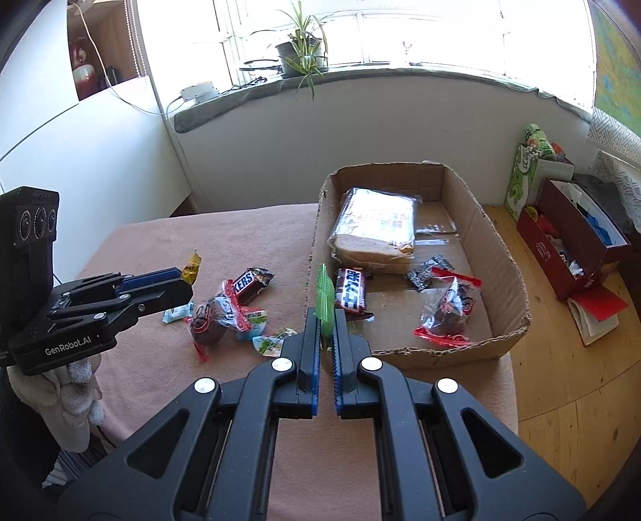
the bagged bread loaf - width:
8.3 centimeters.
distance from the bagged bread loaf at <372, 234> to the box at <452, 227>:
12.8 centimeters.
